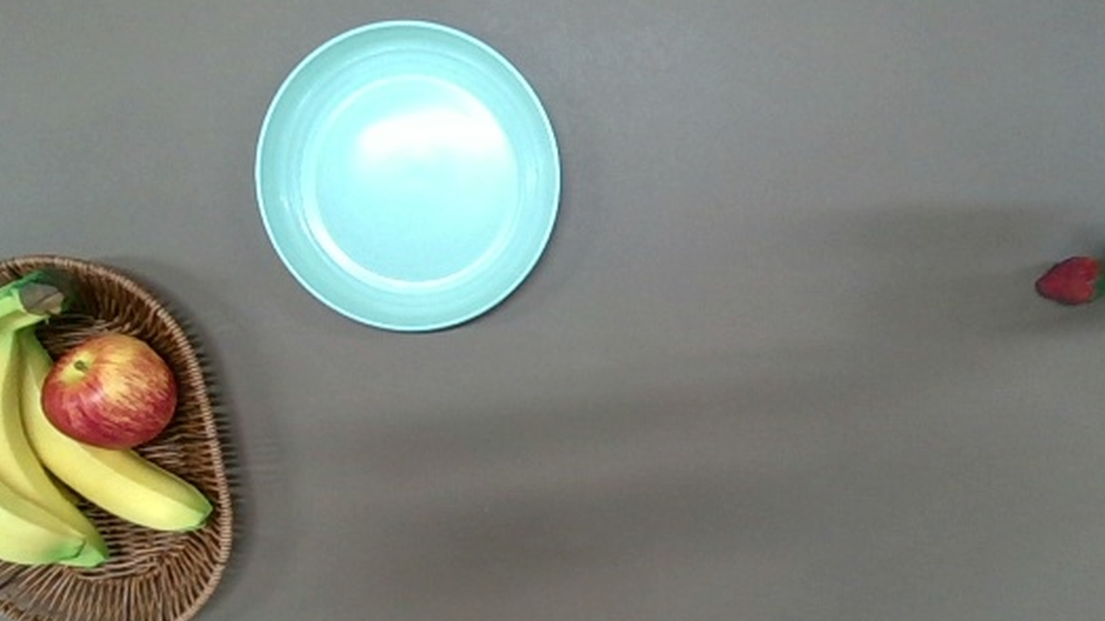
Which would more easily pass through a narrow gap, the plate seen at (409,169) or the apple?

the apple

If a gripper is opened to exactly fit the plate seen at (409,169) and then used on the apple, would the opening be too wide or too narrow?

too wide

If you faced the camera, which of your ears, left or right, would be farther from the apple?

left

